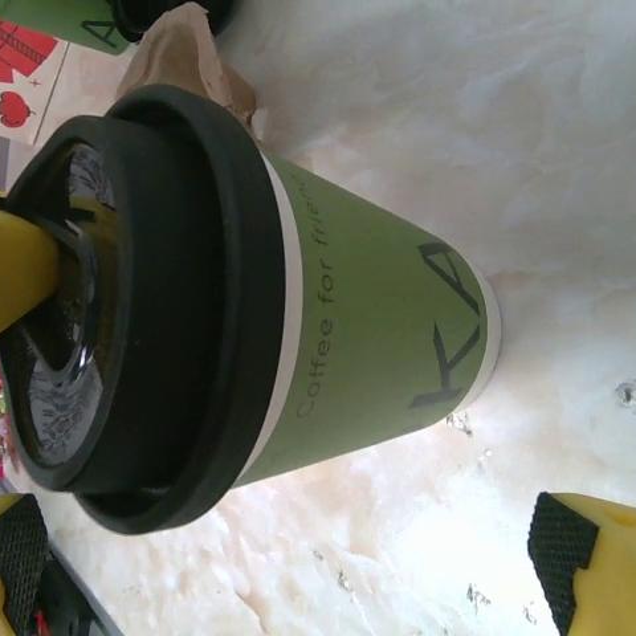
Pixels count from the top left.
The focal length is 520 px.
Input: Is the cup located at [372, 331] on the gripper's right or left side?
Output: Right.
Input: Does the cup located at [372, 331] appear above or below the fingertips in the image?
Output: Above.
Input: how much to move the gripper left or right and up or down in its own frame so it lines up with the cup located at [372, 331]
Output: Right: 1.6 cm and up: 2.7 cm.
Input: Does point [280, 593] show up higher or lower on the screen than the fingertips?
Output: Lower.
